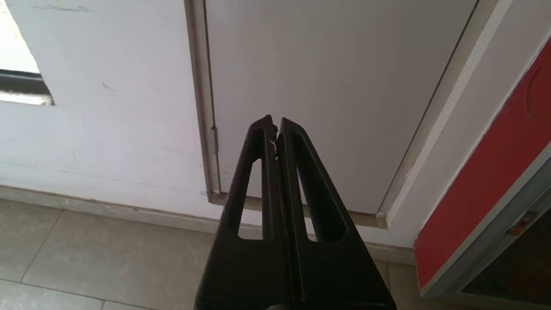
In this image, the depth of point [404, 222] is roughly 45.0 inches.
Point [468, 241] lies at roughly 34.1 inches from the camera.
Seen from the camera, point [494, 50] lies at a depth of 28.1 inches.
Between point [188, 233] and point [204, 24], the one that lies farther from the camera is point [188, 233].
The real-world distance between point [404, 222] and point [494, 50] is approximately 22.9 inches.
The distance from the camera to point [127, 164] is 43.6 inches.
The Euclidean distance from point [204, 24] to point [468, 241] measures 29.5 inches.
